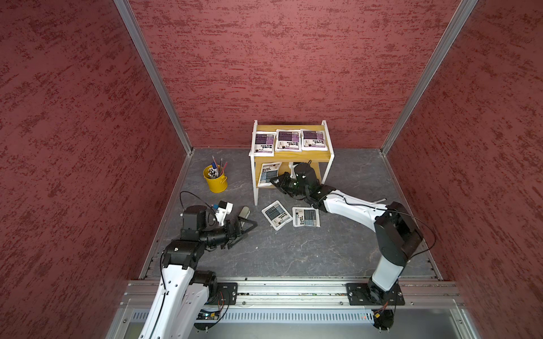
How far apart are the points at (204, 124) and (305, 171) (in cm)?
73.0
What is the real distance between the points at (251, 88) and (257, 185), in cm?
46.1
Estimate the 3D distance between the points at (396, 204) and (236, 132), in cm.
90.7
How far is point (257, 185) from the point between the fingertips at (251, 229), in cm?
21.0
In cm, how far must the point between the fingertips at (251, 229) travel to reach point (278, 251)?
22.5
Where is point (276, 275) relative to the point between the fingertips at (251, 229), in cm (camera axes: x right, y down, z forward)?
8.5, 20.5, 9.4
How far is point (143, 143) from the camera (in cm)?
85.4
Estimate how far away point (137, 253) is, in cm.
82.5
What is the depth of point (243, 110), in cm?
106.0
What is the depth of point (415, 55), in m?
0.858
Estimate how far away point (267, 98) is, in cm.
100.2
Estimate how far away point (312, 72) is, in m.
0.906
